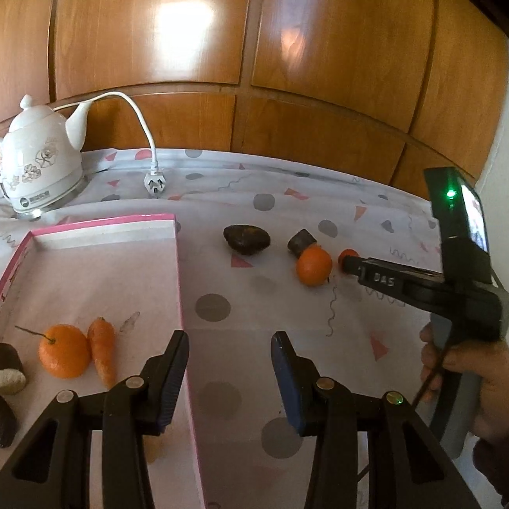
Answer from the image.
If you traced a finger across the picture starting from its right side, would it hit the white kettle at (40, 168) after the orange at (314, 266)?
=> yes
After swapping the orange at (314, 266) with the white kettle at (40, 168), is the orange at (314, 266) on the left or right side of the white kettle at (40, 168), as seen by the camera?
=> left
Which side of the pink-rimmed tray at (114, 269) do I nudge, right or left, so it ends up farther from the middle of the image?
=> right
